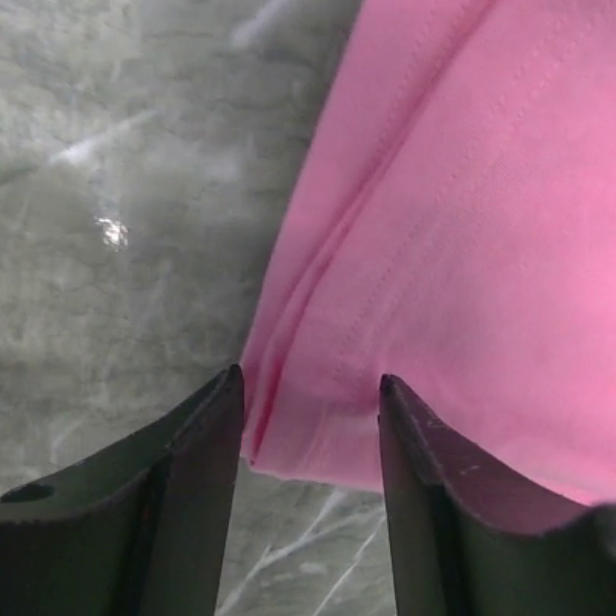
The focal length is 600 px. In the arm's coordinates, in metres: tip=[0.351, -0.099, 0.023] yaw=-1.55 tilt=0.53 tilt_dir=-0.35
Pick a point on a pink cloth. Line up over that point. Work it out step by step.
Pink cloth: pixel (556, 218)
Where the gripper would land: (305, 369)
Gap right in the image ≈ 0.066 m
Gap up in the image ≈ 0.038 m
Image right, in the arm's axes = (cos(yaw), sin(yaw)) = (cos(-1.55), sin(-1.55)) = (0.021, -1.000)
Image up, in the arm's axes = (-sin(yaw), cos(yaw)) = (1.000, 0.021)
Move = gap right × image right + gap up × image up = 0.066 × (0.021, -1.000) + 0.038 × (1.000, 0.021) = (0.039, -0.065) m
Target = tip + move = (0.351, -0.099) + (0.039, -0.065) = (0.390, -0.164) m
Distance to move = √(0.039² + (-0.065)²) = 0.076 m
Lined up before moving (within 0.02 m)? 0.076 ≥ 0.02, so no
